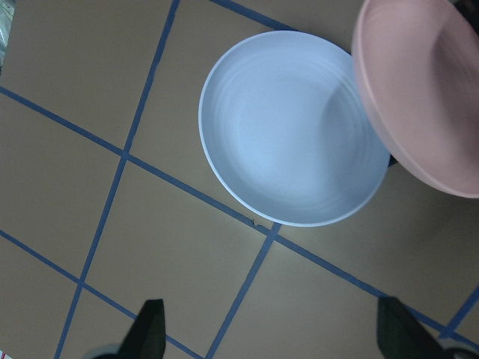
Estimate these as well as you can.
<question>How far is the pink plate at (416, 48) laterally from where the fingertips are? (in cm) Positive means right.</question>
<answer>14.5</answer>
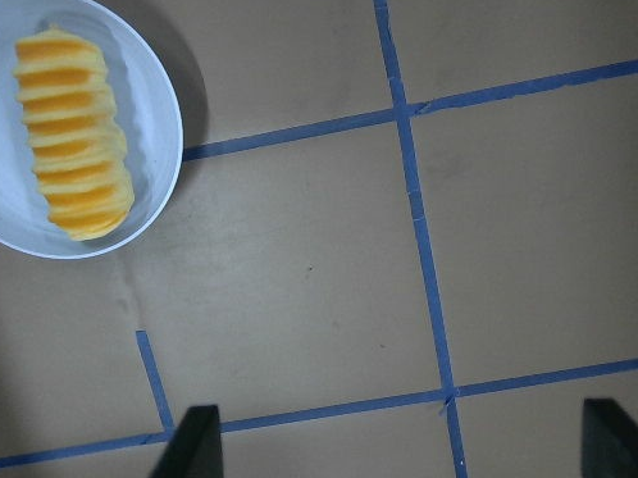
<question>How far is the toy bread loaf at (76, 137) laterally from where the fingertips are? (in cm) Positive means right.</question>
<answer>-21.1</answer>
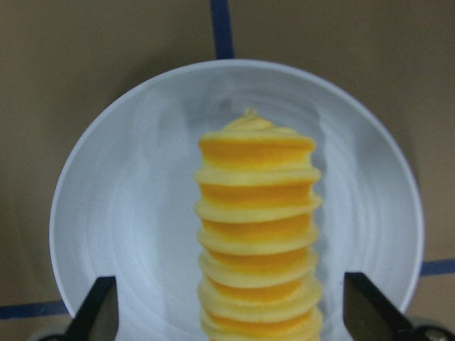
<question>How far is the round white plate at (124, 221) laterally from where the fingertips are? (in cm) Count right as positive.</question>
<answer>-5.8</answer>
